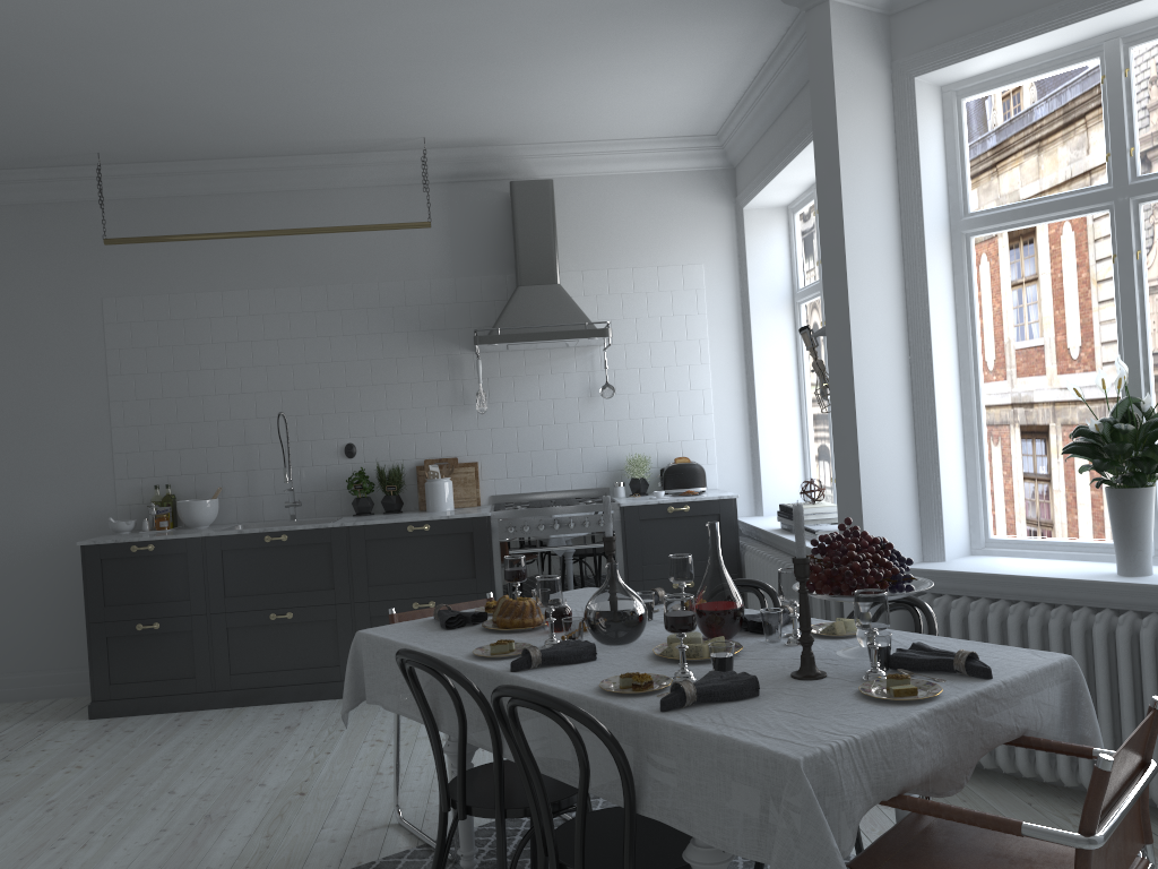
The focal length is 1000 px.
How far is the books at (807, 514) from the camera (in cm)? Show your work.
Edge pixels: (776, 514), (837, 514)
Physical span ≈ 34.2 cm
Span in pixels = 837 - 776 = 61 px
Depth = focal length · physical span / span in pixels = 1000 · 34.2 / 61 = 560.7 cm
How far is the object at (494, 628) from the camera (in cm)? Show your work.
Edge pixels: (482, 623), (545, 627)
Physical span ≈ 21.6 cm
Span in pixels = √((545 - 482)² + (627 - 623)²) = 63 px
Depth = focal length · physical span / span in pixels = 1000 · 21.6 / 63 = 342.9 cm
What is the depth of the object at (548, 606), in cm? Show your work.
Edge pixels: (545, 575), (555, 643)
Physical span ≈ 20.9 cm
Span in pixels = √((555 - 545)² + (643 - 575)²) = 69 px
Depth = focal length · physical span / span in pixels = 1000 · 20.9 / 69 = 302.9 cm
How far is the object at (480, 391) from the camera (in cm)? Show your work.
Edge pixels: (481, 359), (481, 414)
Physical span ≈ 35.4 cm
Span in pixels = 414 - 359 = 55 px
Depth = focal length · physical span / span in pixels = 1000 · 35.4 / 55 = 643.6 cm
